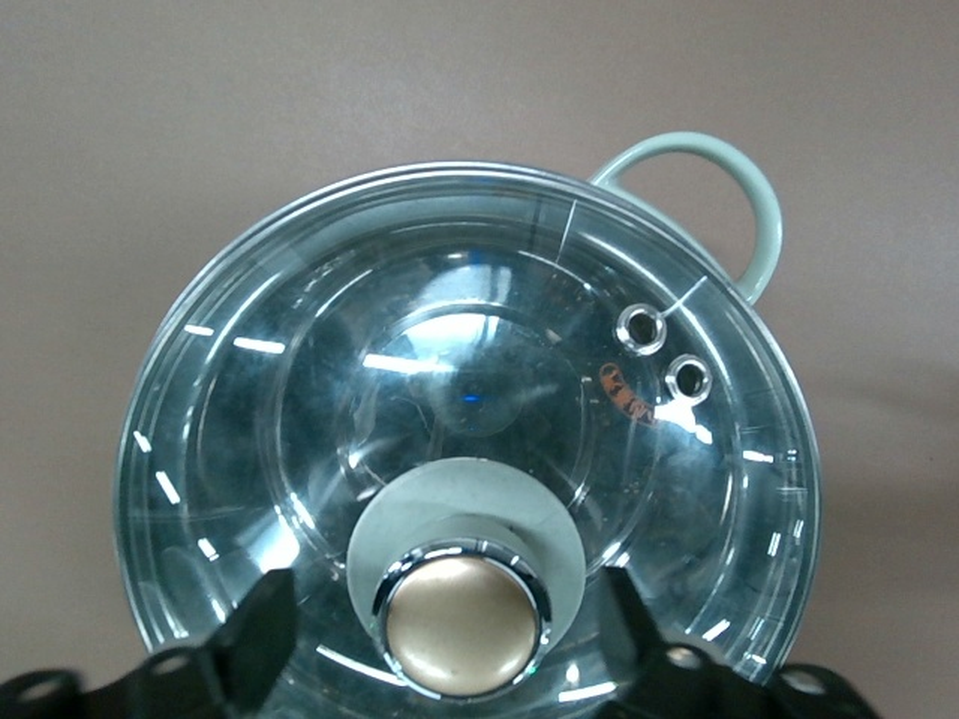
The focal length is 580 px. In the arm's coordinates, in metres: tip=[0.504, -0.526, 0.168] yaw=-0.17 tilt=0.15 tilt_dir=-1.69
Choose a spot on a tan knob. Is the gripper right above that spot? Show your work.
Tan knob: pixel (460, 620)
Where the gripper would land: (447, 585)
Error right in the picture ≈ 0.004 m
Error up in the picture ≈ 0.005 m (measured parallel to the ground, though from here the point appears below the landing spot)
Picture right, in the arm's axes = (cos(yaw), sin(yaw)) = (cos(-0.17), sin(-0.17)) = (0.986, -0.169)
Picture up, in the arm's axes = (-sin(yaw), cos(yaw)) = (0.169, 0.986)
Move = error right × picture right + error up × picture up = 0.004 × (0.986, -0.169) + 0.005 × (0.169, 0.986) = (0.005, 0.004) m
New position = tip + move = (0.504, -0.526) + (0.005, 0.004) = (0.509, -0.522) m
Distance to move = √(0.005² + 0.004²) = 0.006 m
Lined up (within 0.02 m)? 0.006 < 0.02, so yes
